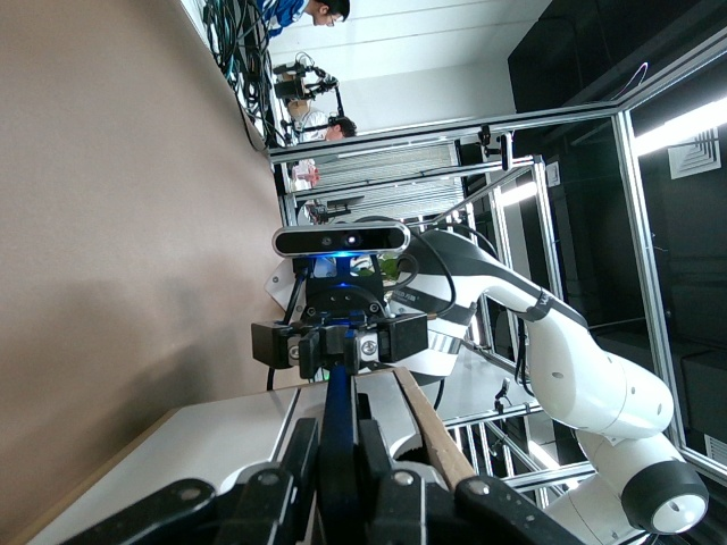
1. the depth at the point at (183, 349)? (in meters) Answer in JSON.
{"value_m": 0.443}
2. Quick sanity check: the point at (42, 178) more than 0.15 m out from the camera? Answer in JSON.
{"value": true}
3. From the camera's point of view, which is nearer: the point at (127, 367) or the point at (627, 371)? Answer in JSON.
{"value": "point at (127, 367)"}
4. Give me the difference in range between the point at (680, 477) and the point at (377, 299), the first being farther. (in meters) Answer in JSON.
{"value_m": 0.156}
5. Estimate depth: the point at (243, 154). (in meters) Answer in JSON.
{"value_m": 0.956}
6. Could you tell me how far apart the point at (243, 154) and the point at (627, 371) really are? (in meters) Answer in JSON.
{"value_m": 0.818}
